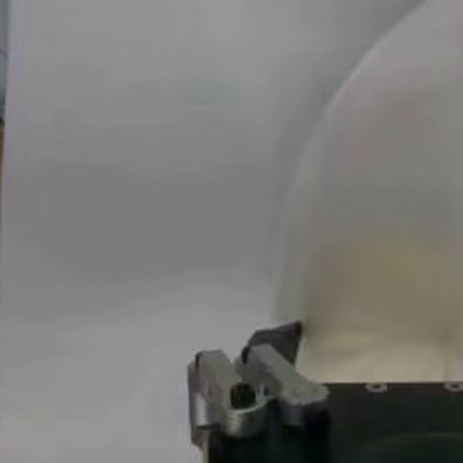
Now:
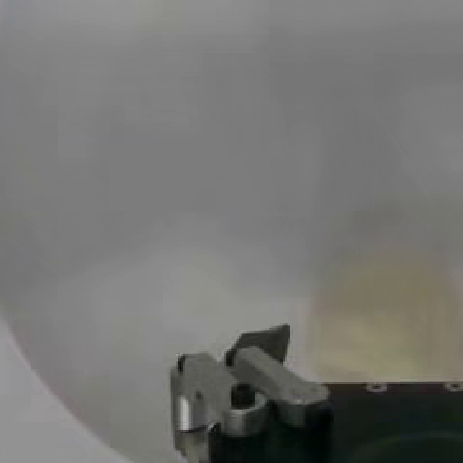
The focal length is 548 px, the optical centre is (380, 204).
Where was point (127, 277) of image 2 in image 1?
[373, 345]
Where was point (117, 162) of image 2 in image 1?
[388, 242]
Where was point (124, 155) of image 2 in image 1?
[395, 237]
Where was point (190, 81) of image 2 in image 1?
[461, 180]
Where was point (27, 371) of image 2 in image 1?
hidden
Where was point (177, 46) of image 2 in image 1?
[457, 148]
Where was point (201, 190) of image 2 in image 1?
[450, 278]
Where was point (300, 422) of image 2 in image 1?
on the gripper
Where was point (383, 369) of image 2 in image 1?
out of view
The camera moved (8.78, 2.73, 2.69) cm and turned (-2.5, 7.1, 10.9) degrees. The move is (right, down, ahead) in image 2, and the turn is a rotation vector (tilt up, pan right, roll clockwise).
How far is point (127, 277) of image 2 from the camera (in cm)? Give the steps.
Match in image 1: (373, 345)
Lens distortion: small
Corrected for the turn = (373, 345) rotated by (2.5, -7.1, -10.9) degrees = (330, 326)
Disparity in x = 330 - 127 = 203 px
Pixels from centre = 330 - 380 = -50 px
Depth = (focal length * move right - pixels from centre * move ahead) / disparity = (548 * 8.78 - (-50) * 2.69) / 203 = (4811.44 - (-134.5)) / 203 = 4945.94 / 203 = 24.4 cm
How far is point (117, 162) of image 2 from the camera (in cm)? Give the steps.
Match in image 1: (388, 242)
Lens distortion: small
Corrected for the turn = (388, 242) rotated by (2.5, -7.1, -10.9) degrees = (325, 223)
Disparity in x = 325 - 117 = 208 px
Pixels from centre = 325 - 380 = -55 px
Depth = (focal length * move right - pixels from centre * move ahead) / disparity = (548 * 8.78 - (-55) * 2.69) / 208 = (4811.44 - (-147.95)) / 208 = 4959.39 / 208 = 23.8 cm
